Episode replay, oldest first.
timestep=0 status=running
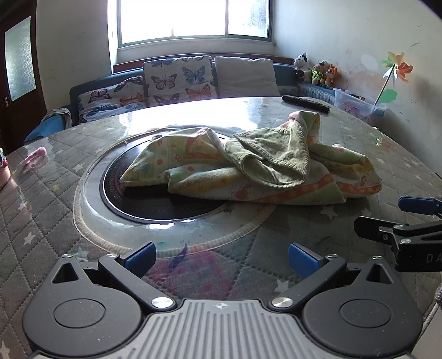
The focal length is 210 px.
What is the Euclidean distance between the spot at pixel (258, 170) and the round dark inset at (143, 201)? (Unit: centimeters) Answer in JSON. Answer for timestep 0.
{"result_cm": 13.8}

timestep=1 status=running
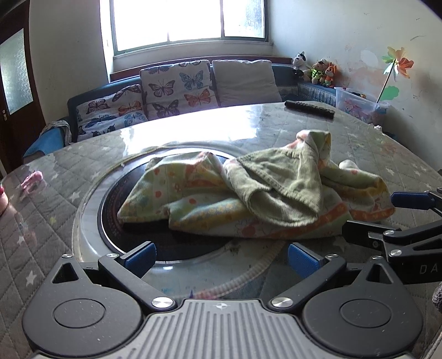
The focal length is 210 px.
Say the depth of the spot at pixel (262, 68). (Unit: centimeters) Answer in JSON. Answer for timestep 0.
{"result_cm": 166.4}

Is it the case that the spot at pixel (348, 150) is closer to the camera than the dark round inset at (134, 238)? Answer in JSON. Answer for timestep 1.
{"result": false}

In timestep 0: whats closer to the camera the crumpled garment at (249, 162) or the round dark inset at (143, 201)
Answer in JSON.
{"result": "crumpled garment"}

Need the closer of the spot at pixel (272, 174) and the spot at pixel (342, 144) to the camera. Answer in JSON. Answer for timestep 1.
{"result": "spot at pixel (272, 174)"}

